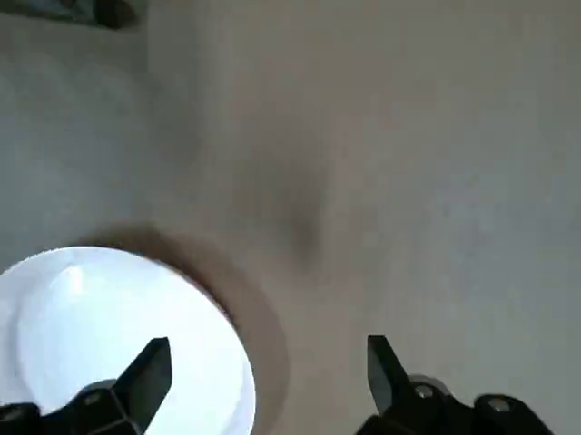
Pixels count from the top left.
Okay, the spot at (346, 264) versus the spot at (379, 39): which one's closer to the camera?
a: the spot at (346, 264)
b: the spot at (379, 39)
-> b
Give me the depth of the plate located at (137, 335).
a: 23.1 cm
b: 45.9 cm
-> a
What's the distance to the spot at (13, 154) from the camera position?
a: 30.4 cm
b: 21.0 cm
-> b
